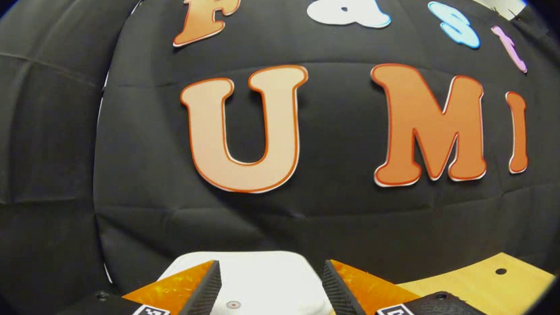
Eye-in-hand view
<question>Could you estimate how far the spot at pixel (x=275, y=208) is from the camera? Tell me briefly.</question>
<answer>Measured from the camera, the spot at pixel (x=275, y=208) is 49.2 cm away.</answer>
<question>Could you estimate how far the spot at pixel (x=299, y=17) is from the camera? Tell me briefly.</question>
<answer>Measured from the camera, the spot at pixel (x=299, y=17) is 46.6 cm away.</answer>
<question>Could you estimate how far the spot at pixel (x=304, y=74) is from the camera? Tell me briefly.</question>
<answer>Measured from the camera, the spot at pixel (x=304, y=74) is 45.6 cm away.</answer>
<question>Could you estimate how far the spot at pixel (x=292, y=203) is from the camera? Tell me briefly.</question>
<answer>Measured from the camera, the spot at pixel (x=292, y=203) is 48.6 cm away.</answer>
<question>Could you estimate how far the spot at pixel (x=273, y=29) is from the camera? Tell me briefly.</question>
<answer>Measured from the camera, the spot at pixel (x=273, y=29) is 47.7 cm away.</answer>
